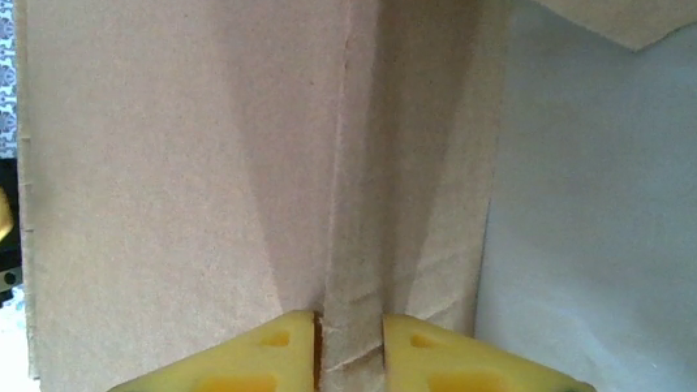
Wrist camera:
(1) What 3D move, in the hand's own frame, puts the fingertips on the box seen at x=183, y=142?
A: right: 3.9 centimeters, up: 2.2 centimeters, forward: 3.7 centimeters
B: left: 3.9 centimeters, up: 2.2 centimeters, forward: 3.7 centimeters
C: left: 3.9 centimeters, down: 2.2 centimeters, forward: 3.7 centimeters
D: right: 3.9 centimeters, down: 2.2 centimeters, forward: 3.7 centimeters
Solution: B
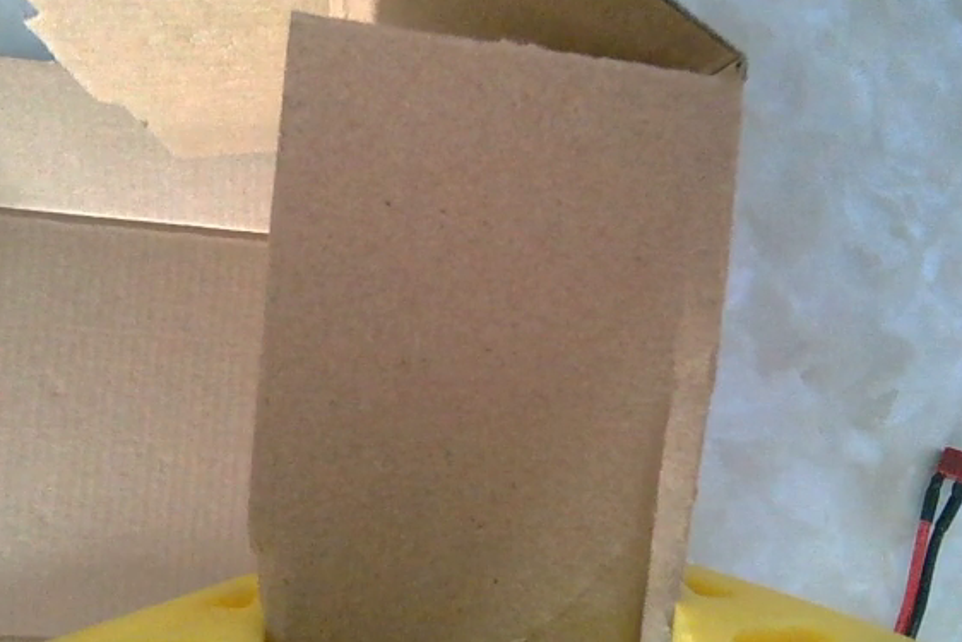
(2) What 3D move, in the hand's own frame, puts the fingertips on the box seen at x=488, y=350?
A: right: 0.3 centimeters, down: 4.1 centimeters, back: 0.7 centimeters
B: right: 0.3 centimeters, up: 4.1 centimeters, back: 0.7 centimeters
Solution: B
